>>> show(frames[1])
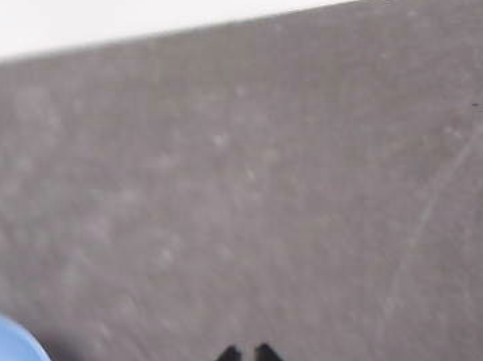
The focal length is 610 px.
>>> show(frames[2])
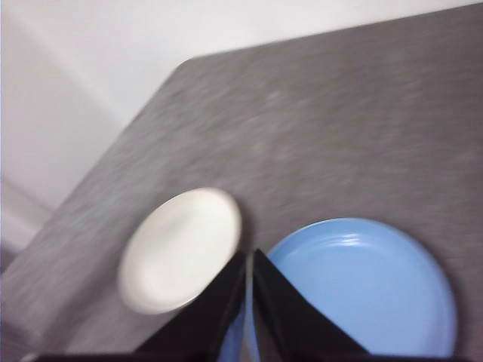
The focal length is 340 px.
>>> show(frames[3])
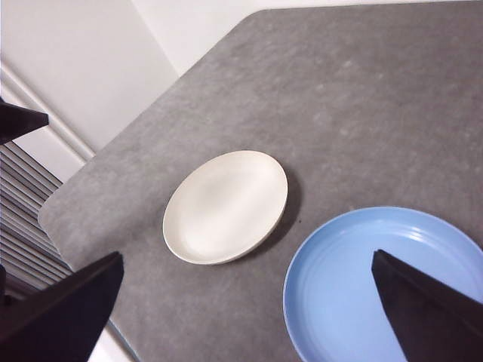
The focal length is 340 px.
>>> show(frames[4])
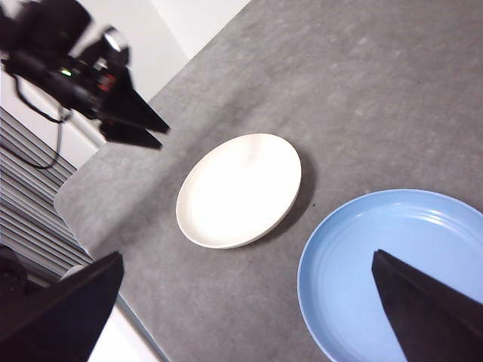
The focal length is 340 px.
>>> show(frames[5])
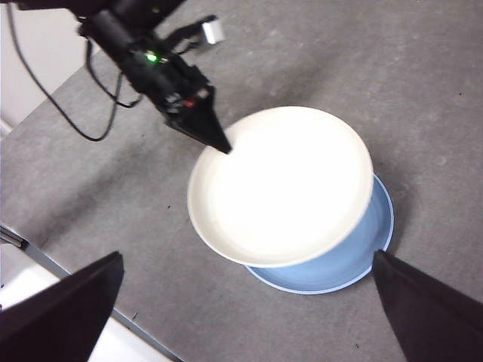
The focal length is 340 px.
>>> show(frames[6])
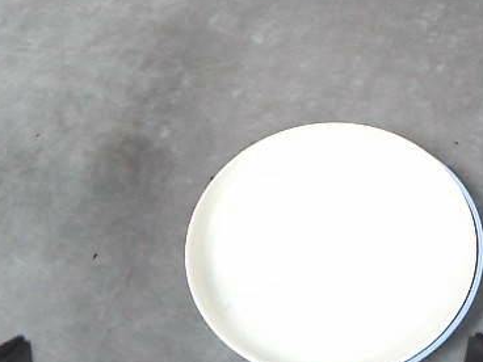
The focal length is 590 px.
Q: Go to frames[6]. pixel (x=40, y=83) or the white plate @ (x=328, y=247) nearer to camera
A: The white plate @ (x=328, y=247)
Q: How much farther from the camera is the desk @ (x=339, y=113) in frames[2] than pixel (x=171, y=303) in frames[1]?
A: 23.0 centimetres
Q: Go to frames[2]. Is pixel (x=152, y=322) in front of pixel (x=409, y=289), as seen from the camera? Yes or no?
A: No
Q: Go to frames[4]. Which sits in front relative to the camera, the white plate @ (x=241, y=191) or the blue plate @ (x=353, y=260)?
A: The blue plate
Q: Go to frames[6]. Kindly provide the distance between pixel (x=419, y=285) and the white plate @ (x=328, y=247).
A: Approximately 7.2 centimetres
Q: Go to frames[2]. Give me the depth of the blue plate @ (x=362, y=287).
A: Approximately 35.8 centimetres
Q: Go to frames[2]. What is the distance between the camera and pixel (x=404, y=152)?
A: Approximately 44.6 centimetres
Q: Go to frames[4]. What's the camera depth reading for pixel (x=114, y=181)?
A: Approximately 67.5 centimetres
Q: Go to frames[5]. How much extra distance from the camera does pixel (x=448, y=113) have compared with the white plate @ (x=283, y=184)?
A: Approximately 10.3 centimetres
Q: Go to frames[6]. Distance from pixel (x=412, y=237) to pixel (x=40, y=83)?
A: Approximately 44.5 centimetres
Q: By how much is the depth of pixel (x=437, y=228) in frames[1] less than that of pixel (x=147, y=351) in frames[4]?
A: 8.7 centimetres
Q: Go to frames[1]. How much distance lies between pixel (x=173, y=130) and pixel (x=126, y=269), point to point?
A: Approximately 17.2 centimetres
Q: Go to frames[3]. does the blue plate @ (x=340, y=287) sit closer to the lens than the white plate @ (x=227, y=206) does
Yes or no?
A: Yes
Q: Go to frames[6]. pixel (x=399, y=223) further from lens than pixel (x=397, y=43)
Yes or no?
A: No
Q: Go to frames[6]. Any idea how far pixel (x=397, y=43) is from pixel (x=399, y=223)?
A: Approximately 18.7 centimetres
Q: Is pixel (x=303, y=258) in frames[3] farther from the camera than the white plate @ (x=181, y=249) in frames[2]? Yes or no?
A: No
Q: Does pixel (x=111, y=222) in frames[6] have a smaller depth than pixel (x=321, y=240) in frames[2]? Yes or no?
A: No
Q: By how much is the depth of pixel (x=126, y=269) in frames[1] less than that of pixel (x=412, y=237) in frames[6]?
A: 7.5 centimetres
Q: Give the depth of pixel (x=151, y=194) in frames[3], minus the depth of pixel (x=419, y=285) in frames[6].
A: 21.0 centimetres
